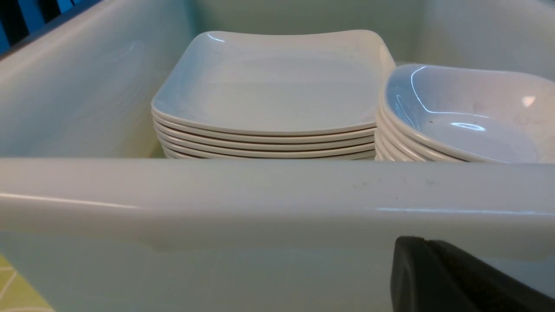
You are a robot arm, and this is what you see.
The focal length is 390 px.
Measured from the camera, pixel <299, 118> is 353 millimetres away.
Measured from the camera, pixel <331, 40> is 482 millimetres away.
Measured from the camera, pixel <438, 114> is 275 millimetres away.
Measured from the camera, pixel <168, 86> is 366 millimetres away.
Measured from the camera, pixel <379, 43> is 457 millimetres away.
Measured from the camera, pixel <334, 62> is 446 millimetres away.
